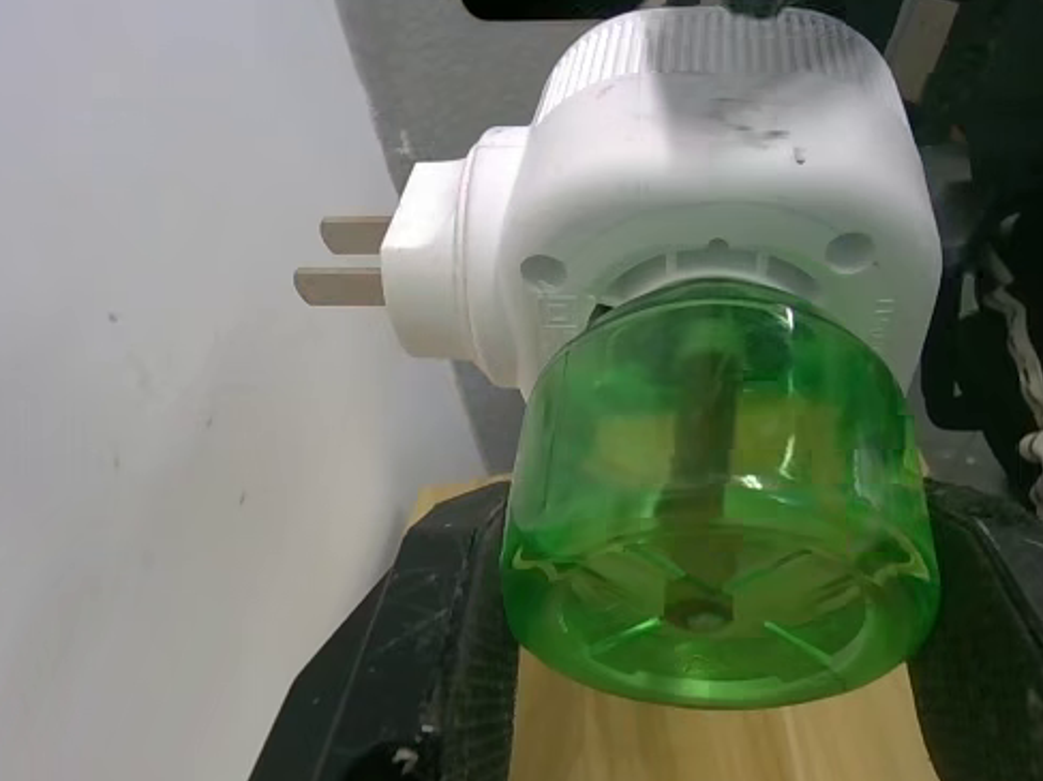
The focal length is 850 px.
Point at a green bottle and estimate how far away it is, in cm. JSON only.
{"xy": [718, 546], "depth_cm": 7.1}
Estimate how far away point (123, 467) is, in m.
0.313
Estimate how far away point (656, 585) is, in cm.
7.5
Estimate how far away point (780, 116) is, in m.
0.090
